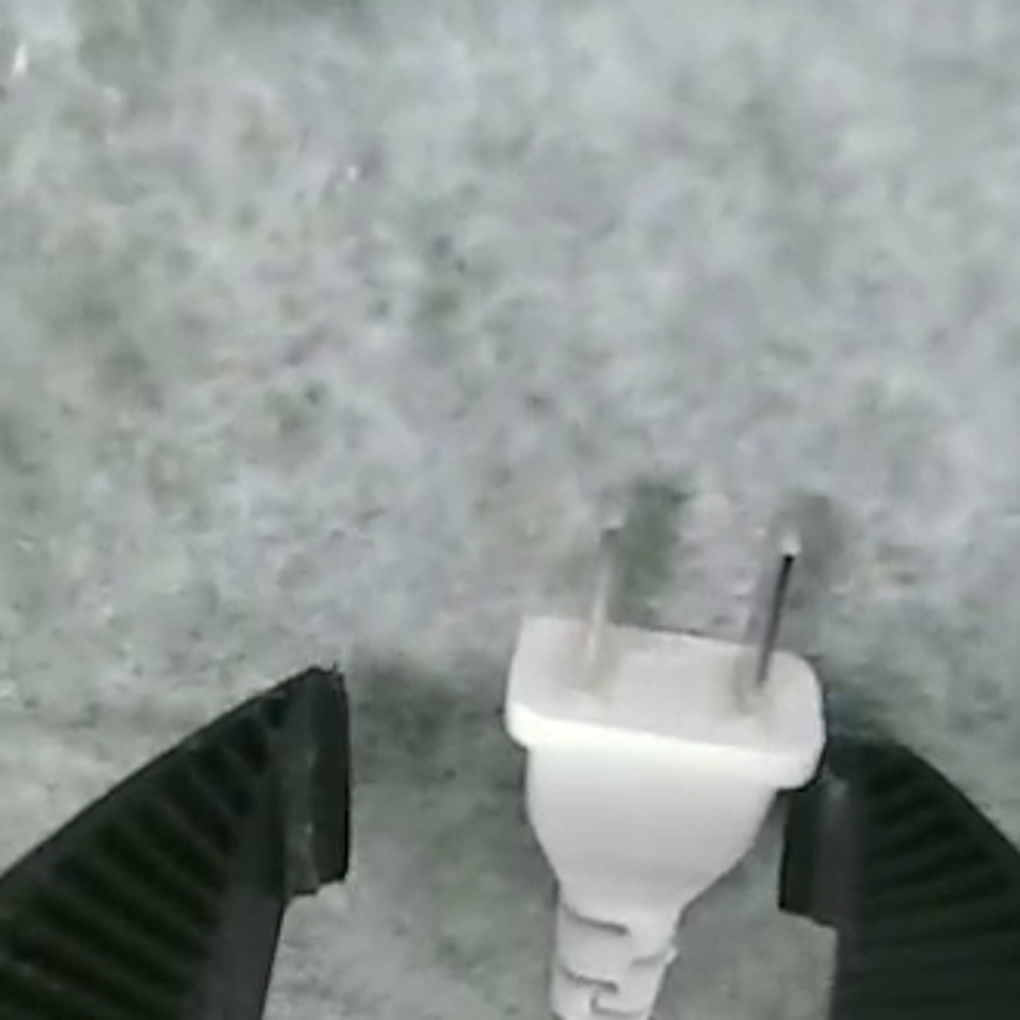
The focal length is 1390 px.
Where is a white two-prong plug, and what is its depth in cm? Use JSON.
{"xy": [660, 741], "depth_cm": 11.0}
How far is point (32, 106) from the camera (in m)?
0.101
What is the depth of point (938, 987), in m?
0.090
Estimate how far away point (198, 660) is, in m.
0.124
